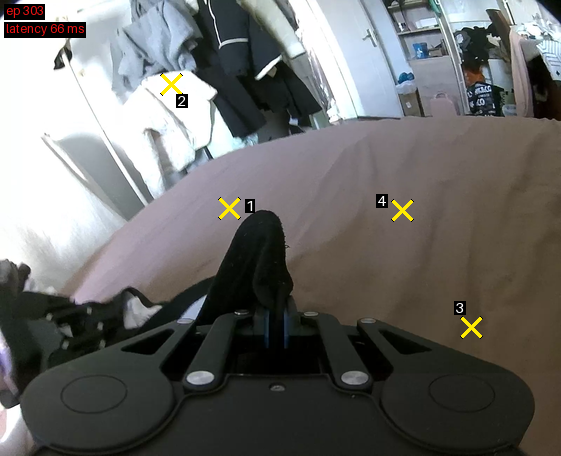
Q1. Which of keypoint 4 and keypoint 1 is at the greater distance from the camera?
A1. keypoint 1

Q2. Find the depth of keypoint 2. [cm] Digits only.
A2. 101.6

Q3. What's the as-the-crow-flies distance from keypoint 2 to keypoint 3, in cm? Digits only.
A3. 136.7

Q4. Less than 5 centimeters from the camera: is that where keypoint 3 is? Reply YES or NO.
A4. NO

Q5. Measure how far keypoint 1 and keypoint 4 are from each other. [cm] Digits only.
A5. 28.9

